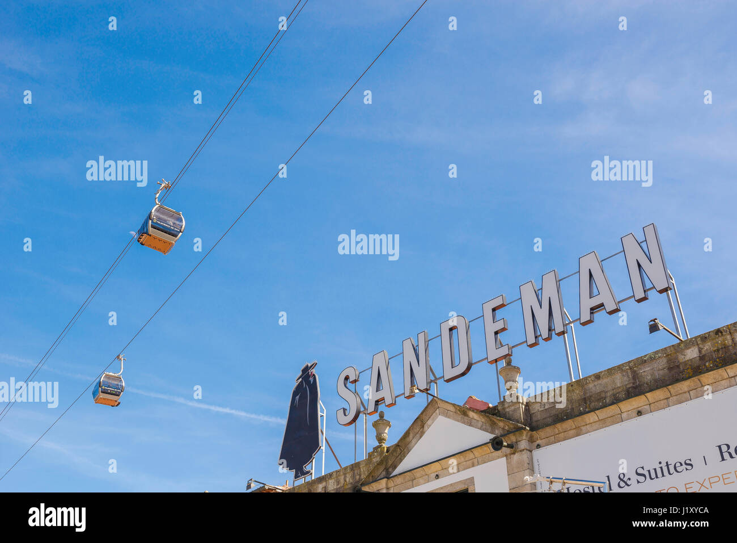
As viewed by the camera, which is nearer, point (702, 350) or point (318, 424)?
point (702, 350)

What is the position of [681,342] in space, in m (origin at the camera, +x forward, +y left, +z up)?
(14.84, -6.52, -1.49)

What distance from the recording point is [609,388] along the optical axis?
51.2 feet

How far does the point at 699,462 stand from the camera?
1350 centimetres

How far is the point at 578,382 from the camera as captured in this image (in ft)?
53.4

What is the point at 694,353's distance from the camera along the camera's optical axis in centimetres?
1453

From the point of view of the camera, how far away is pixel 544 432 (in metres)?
16.3

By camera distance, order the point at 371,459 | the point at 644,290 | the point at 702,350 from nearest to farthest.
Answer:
the point at 702,350 < the point at 644,290 < the point at 371,459

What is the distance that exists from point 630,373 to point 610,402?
748mm

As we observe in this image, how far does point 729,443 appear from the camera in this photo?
1325 cm

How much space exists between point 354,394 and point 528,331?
22.5 ft

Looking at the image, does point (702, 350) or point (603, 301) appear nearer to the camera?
point (702, 350)

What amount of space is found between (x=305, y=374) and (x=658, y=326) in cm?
1379

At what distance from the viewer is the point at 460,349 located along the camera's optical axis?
2031 centimetres

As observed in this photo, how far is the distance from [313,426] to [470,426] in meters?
8.45

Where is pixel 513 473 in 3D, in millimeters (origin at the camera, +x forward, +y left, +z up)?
(16281, -3315, -4619)

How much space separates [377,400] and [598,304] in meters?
7.66

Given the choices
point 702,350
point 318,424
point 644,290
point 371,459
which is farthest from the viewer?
point 318,424

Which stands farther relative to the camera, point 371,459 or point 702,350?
point 371,459

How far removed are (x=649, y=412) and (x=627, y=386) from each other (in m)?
0.80

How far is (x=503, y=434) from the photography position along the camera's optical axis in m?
16.8

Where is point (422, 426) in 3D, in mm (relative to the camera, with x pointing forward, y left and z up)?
(19078, -1437, -4166)

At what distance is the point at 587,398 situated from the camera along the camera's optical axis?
15.9 m
